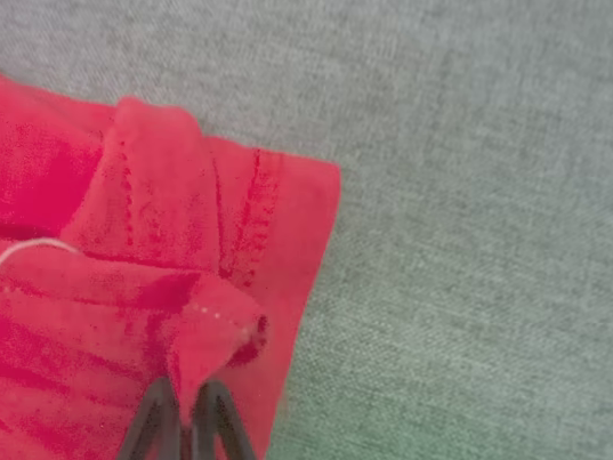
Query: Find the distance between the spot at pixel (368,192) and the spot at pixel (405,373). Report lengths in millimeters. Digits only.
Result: 39
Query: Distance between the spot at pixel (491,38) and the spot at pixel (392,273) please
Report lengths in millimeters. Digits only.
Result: 61
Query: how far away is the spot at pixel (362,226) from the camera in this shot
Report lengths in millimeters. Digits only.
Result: 127
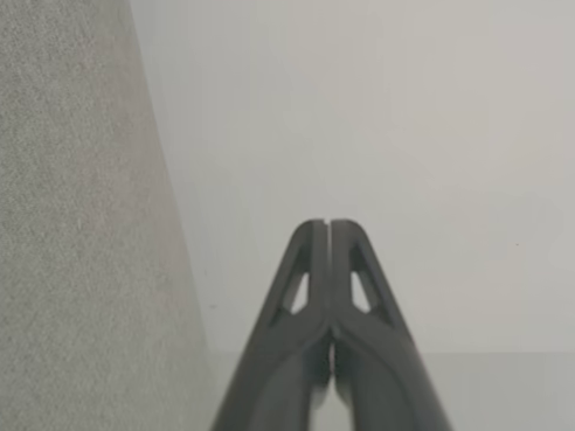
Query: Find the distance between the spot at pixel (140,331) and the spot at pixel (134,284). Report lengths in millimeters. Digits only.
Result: 34
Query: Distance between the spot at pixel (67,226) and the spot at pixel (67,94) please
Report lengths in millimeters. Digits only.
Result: 63
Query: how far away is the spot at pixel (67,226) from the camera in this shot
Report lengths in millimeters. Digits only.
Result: 282
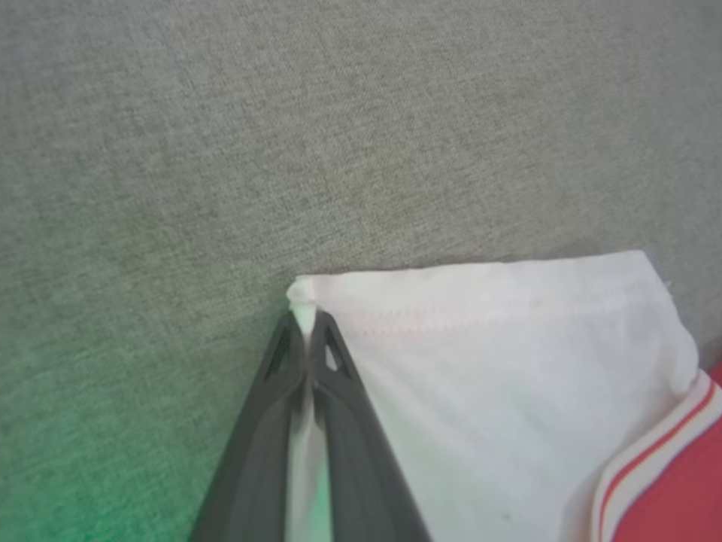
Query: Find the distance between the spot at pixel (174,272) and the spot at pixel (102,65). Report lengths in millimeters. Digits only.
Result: 67
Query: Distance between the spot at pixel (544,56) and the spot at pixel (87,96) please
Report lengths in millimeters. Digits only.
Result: 183
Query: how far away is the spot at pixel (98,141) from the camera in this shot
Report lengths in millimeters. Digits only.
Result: 95
